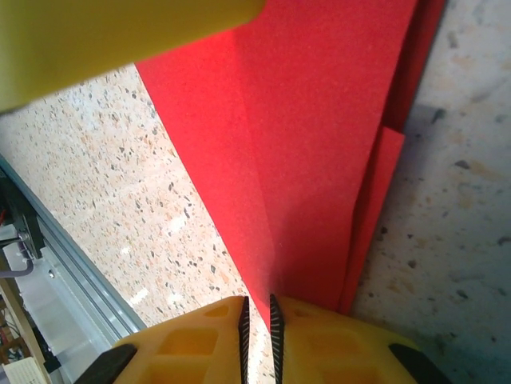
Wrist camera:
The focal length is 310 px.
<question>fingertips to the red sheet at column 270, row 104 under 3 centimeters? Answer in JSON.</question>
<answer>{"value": false}</answer>
